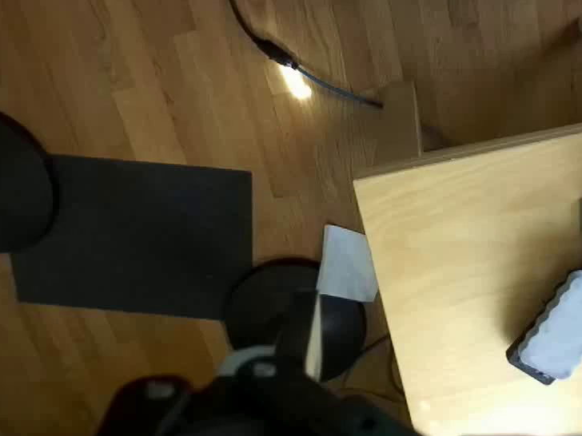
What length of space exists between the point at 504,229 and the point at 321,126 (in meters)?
0.787

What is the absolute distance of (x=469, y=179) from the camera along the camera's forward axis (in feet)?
1.710

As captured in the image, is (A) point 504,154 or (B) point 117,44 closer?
(A) point 504,154

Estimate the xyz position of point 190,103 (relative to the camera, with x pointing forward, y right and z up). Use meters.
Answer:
(1.319, -0.212, 0.247)

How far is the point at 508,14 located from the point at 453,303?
0.815 meters

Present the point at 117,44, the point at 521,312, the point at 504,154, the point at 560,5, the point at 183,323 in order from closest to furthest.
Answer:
the point at 504,154 < the point at 521,312 < the point at 560,5 < the point at 117,44 < the point at 183,323

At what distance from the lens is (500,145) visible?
0.516 meters

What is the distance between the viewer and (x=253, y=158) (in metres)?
1.337

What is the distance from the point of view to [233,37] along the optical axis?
1.251 metres

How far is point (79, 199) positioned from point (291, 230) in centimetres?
49.3

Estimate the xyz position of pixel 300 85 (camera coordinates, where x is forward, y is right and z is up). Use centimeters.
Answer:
(126.0, 2.4, 28.1)

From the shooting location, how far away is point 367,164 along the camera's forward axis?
50.88 inches

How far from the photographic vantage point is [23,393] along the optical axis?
1693 mm

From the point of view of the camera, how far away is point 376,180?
532mm

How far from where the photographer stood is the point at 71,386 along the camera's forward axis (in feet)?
5.427

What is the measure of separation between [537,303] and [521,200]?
0.114 metres

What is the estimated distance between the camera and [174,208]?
1405 millimetres

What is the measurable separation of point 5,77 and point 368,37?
793 millimetres

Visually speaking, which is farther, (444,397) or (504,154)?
(444,397)

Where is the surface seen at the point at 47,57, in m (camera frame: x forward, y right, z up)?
(1.342, -0.510, 0.341)

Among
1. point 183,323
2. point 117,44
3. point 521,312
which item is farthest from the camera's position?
point 183,323

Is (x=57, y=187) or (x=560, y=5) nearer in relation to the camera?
(x=560, y=5)

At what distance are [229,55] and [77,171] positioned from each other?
1.469 ft
